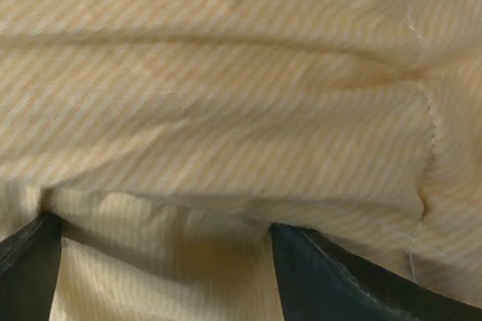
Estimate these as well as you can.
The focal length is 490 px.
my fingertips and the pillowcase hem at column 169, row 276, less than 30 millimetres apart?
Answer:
Yes
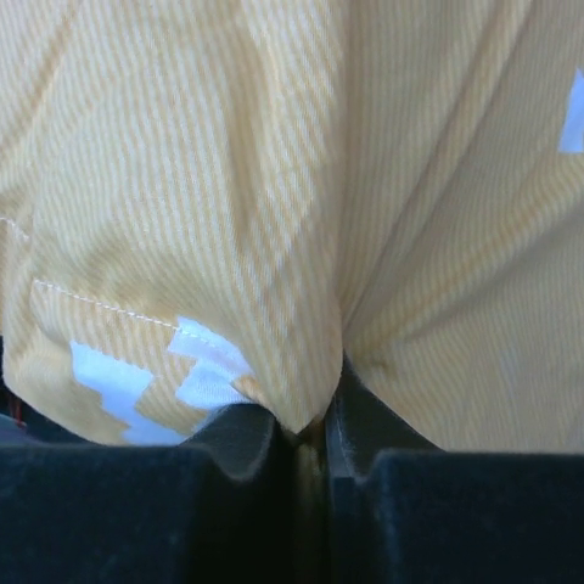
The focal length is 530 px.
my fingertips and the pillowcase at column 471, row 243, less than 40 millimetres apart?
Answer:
No
